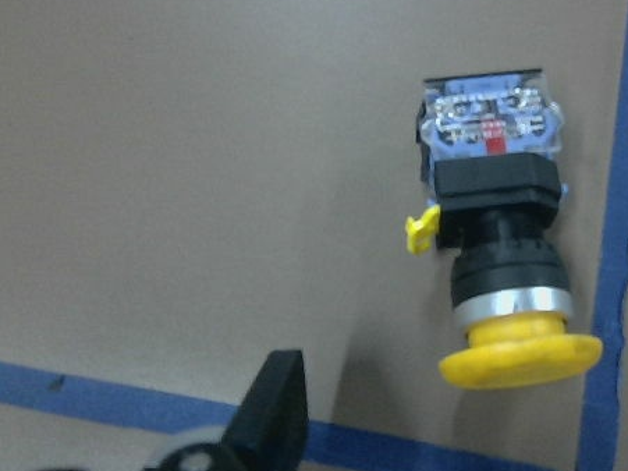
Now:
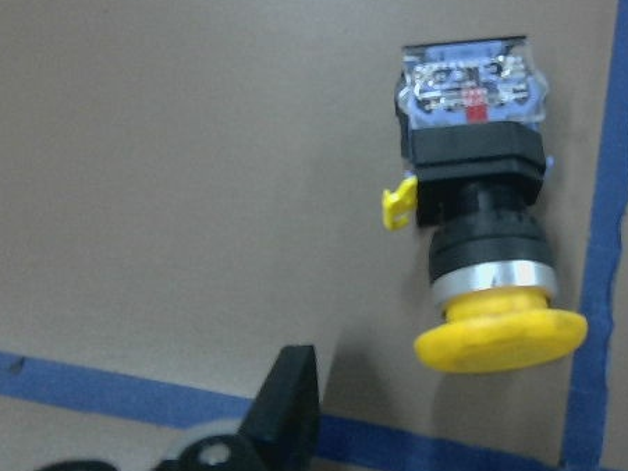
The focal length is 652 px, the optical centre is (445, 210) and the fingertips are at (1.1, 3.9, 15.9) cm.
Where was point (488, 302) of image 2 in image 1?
[510, 327]
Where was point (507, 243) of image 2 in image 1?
[527, 270]
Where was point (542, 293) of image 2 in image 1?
[560, 317]
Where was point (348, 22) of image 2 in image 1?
[367, 49]
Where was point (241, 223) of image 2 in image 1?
[267, 245]
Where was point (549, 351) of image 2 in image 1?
[567, 371]
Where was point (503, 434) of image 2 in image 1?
[520, 445]
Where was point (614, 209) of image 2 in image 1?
[624, 230]
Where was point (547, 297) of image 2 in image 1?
[565, 320]
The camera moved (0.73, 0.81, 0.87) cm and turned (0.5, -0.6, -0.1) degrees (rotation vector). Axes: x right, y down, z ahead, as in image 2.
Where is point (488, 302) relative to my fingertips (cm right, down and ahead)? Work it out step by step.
Same point in image 1: (510, 327)
Lens distortion: small
Without the rotation = (510, 327) rotated by (-0.5, 0.6, 0.1) degrees = (517, 333)
Parallax in y = 333 - 302 = 31 px
Pixels from centre = 333 - 210 = 123 px
Depth = (focal length * move down - pixels from centre * move ahead) / parallax = (652 * 0.81 - 123 * 0.87) / 31 = (528.12 - 107.01) / 31 = 421.11 / 31 = 13.6 cm
Right of the camera = (x - centre x) * depth / focal length = (488 - 445) * 13.6 / 652 = 0.9 cm
Down from the camera = (y - centre y) * depth / focal length = (302 - 210) * 13.6 / 652 = 1.9 cm
Offset = (right, down, depth) - fingertips = (0.9, 1.9, 13.6) - (1.1, 3.9, 15.9) = (-0.2, -2.0, -2.3) cm
Is that point where the fingertips would close? no
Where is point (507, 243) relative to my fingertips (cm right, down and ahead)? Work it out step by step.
Same point in image 1: (527, 270)
Lens distortion: small
Without the rotation = (527, 270) rotated by (-0.5, 0.6, 0.1) degrees = (534, 276)
Parallax in y = 276 - 243 = 33 px
Pixels from centre = 276 - 210 = 66 px
Depth = (focal length * move down - pixels from centre * move ahead) / parallax = (652 * 0.81 - 66 * 0.87) / 33 = (528.12 - 57.42) / 33 = 470.7 / 33 = 14.3 cm
Right of the camera = (x - centre x) * depth / focal length = (507 - 445) * 14.3 / 652 = 1.4 cm
Down from the camera = (y - centre y) * depth / focal length = (243 - 210) * 14.3 / 652 = 0.7 cm
Offset = (right, down, depth) - fingertips = (1.4, 0.7, 14.3) - (1.1, 3.9, 15.9) = (0.3, -3.2, -1.6) cm
Is that point where the fingertips would close? no
